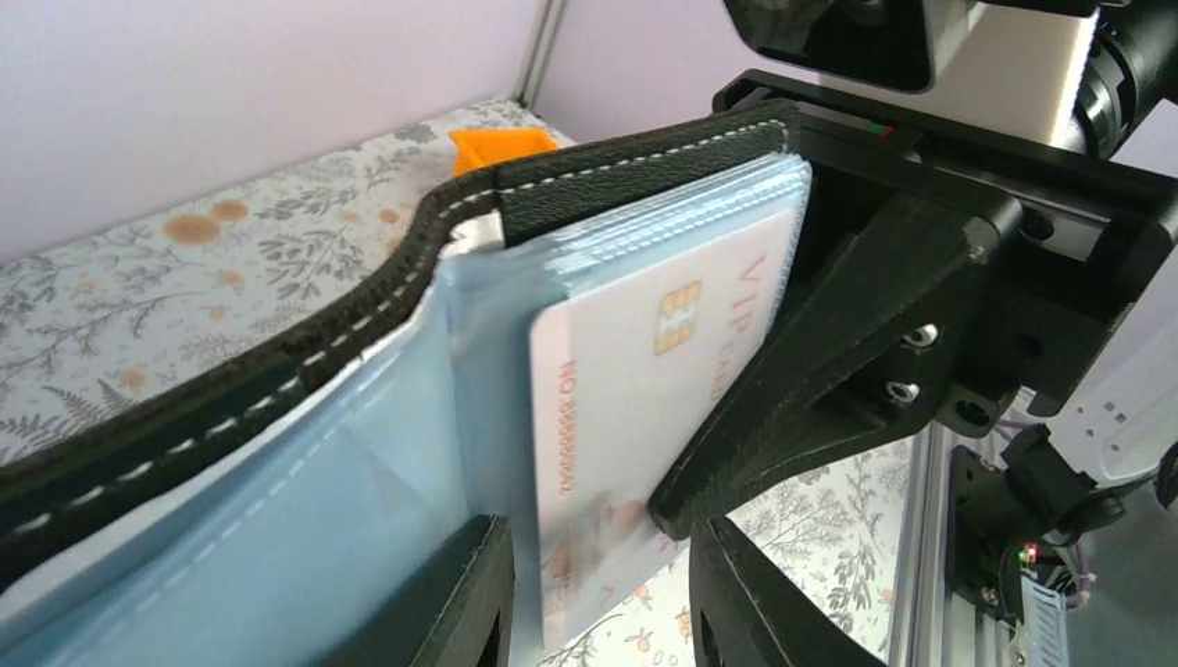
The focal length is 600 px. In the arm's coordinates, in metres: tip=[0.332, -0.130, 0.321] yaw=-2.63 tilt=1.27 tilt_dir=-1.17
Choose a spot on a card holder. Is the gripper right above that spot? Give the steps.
Card holder: pixel (336, 510)
Spot straight below the gripper: (561, 606)
Gap right in the image ≈ -0.038 m
Gap up in the image ≈ -0.012 m, after correcting for the viewing angle (in raw pixels, the point is above the landing spot)
Image right, in the arm's axes = (cos(yaw), sin(yaw)) = (cos(-2.63), sin(-2.63)) = (-0.872, -0.490)
Image up, in the arm's axes = (-sin(yaw), cos(yaw)) = (0.490, -0.872)
Move = gap right × image right + gap up × image up = -0.038 × (-0.872, -0.490) + (-0.012) × (0.490, -0.872) = (0.027, 0.029) m
New position = tip + move = (0.332, -0.130) + (0.027, 0.029) = (0.359, -0.101) m
Distance to move = √(0.027² + 0.029²) = 0.040 m
Lined up (within 0.02 m)? 0.040 ≥ 0.02, so no
